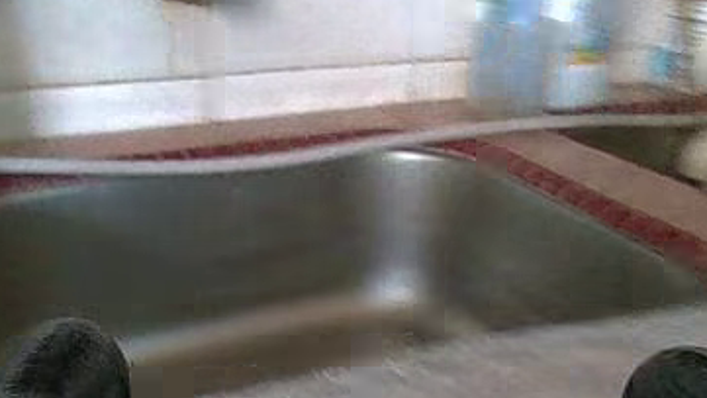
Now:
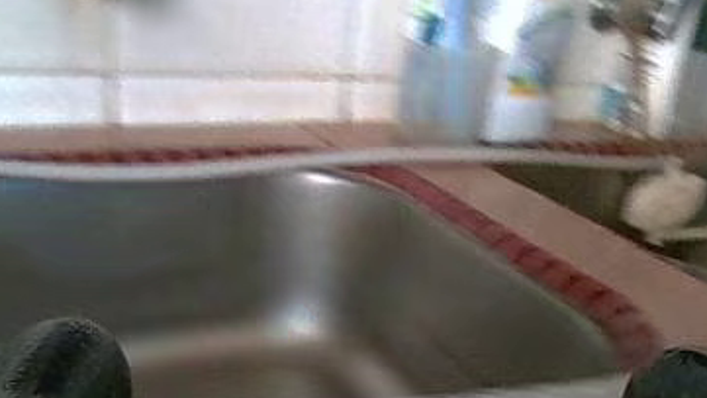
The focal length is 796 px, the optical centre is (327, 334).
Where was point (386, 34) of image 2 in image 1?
[457, 18]
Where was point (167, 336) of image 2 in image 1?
[275, 308]
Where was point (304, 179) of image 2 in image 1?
[390, 157]
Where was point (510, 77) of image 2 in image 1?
[571, 47]
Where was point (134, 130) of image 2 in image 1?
[234, 124]
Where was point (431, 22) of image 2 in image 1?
[497, 3]
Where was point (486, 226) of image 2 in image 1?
[565, 187]
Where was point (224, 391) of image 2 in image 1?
[330, 353]
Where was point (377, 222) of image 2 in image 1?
[459, 191]
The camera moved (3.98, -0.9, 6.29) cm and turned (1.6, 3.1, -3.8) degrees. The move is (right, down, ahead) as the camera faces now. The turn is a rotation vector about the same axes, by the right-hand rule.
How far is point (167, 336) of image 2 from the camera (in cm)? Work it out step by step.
In image 1: (275, 308)
Lens distortion: small
Corrected for the turn = (275, 308) rotated by (-1.6, -3.1, 3.8) degrees = (233, 325)
Parallax in x = 233 - 167 = 66 px
Pixels from centre = 233 - 327 = -94 px
Depth = (focal length * move right - pixels from centre * move ahead) / parallax = (796 * 3.98 - (-94) * 6.29) / 66 = (3168.08 - (-591.26)) / 66 = 3759.34 / 66 = 57.0 cm
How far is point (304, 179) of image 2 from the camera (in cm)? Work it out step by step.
In image 1: (390, 157)
Lens distortion: small
Corrected for the turn = (390, 157) rotated by (-1.6, -3.1, 3.8) degrees = (357, 184)
Parallax in x = 357 - 304 = 53 px
Pixels from centre = 357 - 327 = 30 px
Depth = (focal length * move right - pixels from centre * move ahead) / parallax = (796 * 3.98 - 30 * 6.29) / 53 = (3168.08 - 188.7) / 53 = 2979.38 / 53 = 56.2 cm
